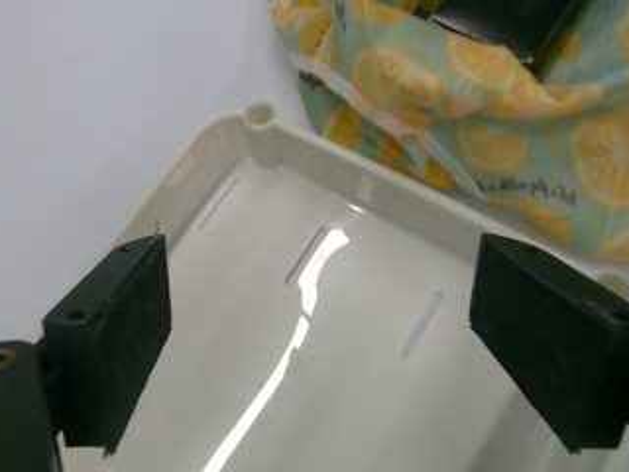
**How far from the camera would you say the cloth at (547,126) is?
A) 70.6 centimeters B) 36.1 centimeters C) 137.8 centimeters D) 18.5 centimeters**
D

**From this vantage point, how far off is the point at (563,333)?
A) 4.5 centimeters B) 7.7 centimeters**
B

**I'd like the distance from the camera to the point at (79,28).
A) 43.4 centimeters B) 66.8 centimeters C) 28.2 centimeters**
C

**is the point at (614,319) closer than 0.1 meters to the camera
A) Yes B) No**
A

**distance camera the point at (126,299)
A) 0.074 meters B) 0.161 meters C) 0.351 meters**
A

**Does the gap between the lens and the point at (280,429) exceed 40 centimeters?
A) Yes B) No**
B

